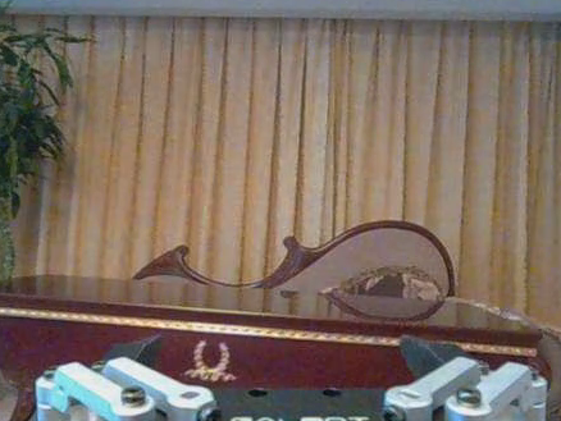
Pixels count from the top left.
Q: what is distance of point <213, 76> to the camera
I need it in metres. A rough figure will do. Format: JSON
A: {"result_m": 3.2}
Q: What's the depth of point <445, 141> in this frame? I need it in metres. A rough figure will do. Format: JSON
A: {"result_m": 3.1}
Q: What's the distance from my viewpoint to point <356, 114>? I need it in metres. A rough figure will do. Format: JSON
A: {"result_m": 3.1}
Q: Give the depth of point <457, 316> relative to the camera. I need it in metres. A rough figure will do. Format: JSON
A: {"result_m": 1.1}
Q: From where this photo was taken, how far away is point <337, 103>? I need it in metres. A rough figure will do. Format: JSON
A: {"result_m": 3.1}
